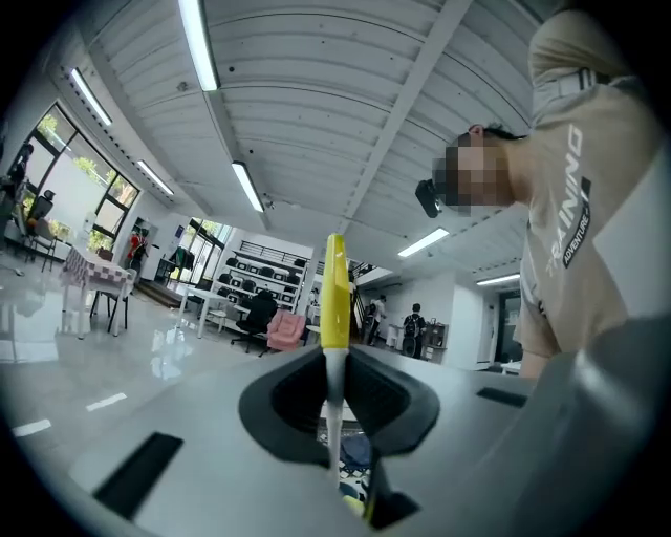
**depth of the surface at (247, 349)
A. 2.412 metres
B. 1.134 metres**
A

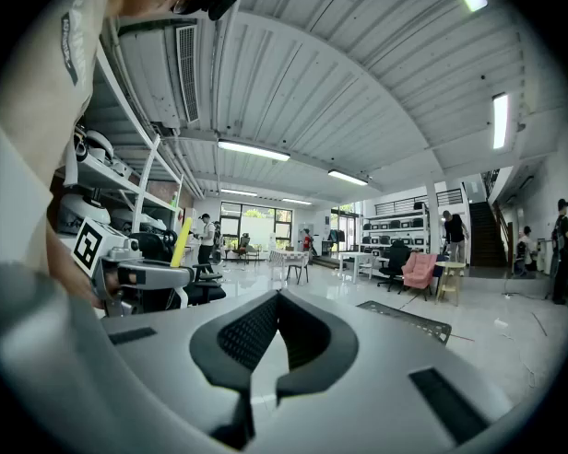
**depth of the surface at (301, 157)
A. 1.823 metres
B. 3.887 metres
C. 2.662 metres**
C

